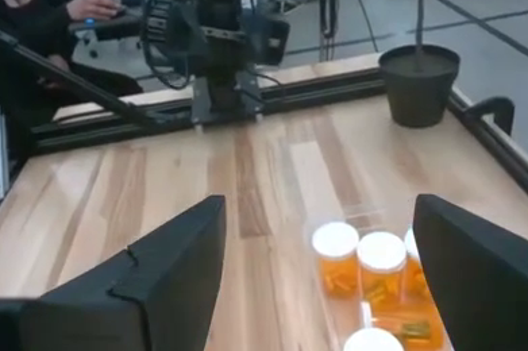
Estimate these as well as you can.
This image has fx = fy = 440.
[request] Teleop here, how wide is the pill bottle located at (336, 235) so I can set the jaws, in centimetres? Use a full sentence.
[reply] The real-world width of the pill bottle located at (336, 235) is close to 3.6 cm.
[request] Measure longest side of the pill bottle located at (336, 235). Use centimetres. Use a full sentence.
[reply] The true length of the pill bottle located at (336, 235), not its pixel size, is 7.8 cm.
